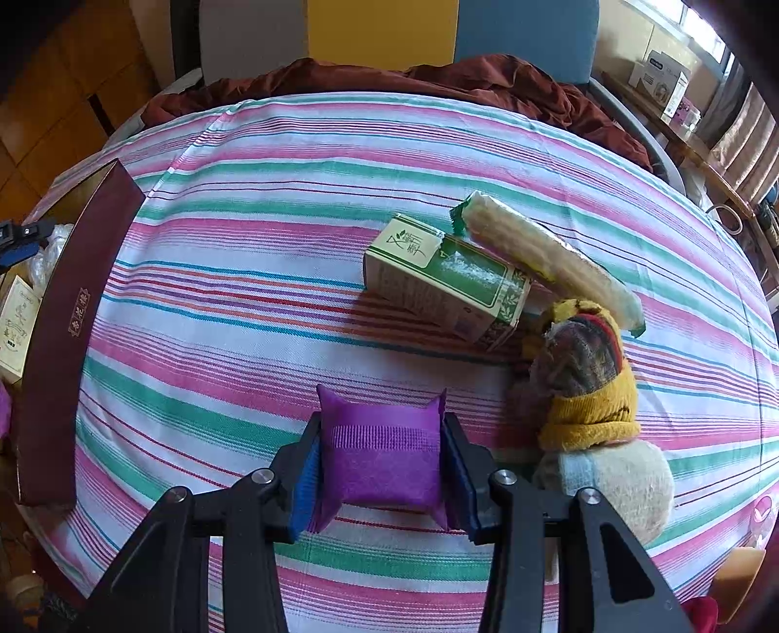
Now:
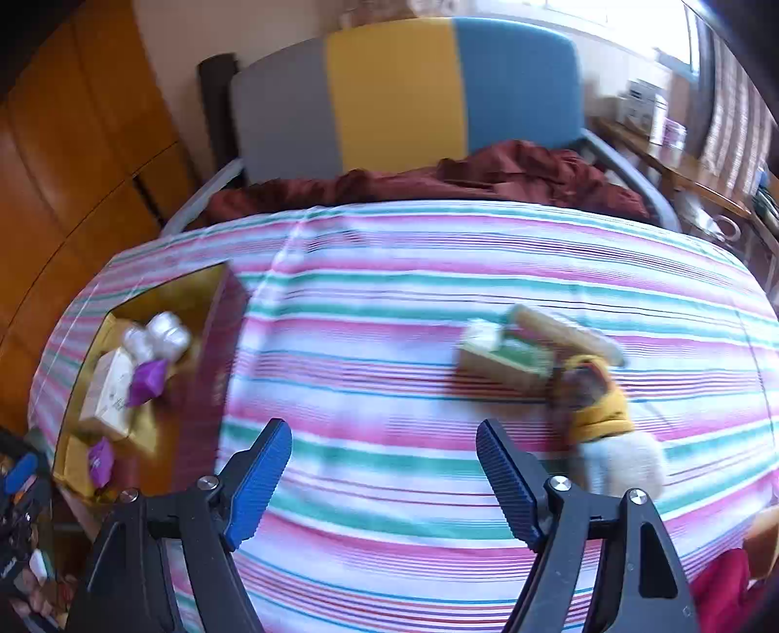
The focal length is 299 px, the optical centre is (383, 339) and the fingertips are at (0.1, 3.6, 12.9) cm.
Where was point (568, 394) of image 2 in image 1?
[550, 361]
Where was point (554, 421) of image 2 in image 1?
[518, 400]
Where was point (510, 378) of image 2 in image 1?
[451, 317]
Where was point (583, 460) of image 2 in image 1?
[565, 479]
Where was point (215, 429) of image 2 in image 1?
[76, 366]
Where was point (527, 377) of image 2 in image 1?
[480, 320]
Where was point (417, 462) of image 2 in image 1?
[282, 440]
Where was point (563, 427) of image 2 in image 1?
[534, 414]
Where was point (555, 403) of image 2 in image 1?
[522, 371]
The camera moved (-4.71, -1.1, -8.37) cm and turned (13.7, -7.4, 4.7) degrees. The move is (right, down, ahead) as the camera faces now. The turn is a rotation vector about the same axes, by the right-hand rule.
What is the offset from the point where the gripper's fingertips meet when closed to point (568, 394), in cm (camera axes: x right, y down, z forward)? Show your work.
Same point in image 1: (550, 361)
Lens distortion: too large to triangulate
Depth ≈ 17.1 cm
Right of the camera ≈ 12.4 cm
Down from the camera ≈ 3.6 cm
From the fingertips = (right, down, depth) − fingertips = (12.4, 3.6, 17.1) − (0.1, 3.6, 12.9) = (12.3, 0.0, 4.2) cm
Between the fingers? no
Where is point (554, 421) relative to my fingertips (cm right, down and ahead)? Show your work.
Same point in image 1: (518, 400)
Lens distortion: too large to triangulate
Depth ≈ 19.0 cm
Right of the camera ≈ 12.6 cm
Down from the camera ≈ 6.0 cm
From the fingertips = (right, down, depth) − fingertips = (12.6, 6.0, 19.0) − (0.1, 3.6, 12.9) = (12.5, 2.4, 6.1) cm
Between the fingers? no
